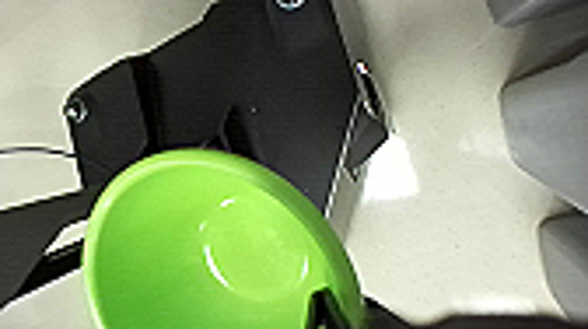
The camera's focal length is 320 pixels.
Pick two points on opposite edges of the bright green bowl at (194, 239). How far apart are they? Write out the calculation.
Real size ≈ 11.2 cm
Opposite edges: (85, 239), (337, 239)
Apparent size = 337 − 85 = 252 px
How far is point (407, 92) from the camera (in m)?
0.74
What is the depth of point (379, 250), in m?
0.81
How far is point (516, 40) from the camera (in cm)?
65.4
